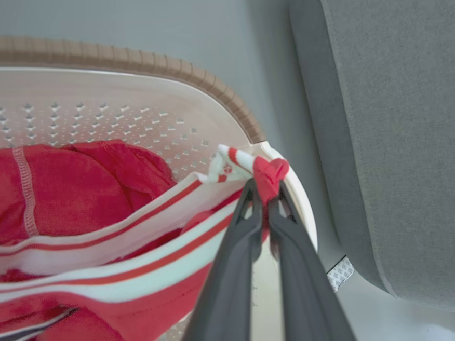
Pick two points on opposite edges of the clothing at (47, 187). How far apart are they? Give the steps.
Physical size ≈ 6.9 cm
Edges: (41, 144), (54, 235)
Size in the image = √((54 - 41)² + (235 - 144)²) = 92 px
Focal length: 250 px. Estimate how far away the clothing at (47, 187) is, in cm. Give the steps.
Depth = focal length × physical size / size in the image = 250 × 6.9 / 92 = 18.8 cm
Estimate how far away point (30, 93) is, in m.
0.123
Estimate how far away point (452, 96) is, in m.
0.255
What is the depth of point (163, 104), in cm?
16.6
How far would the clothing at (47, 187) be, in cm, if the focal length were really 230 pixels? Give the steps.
Depth = focal length × physical size / size in the image = 230 × 6.9 / 92 = 17.2 cm
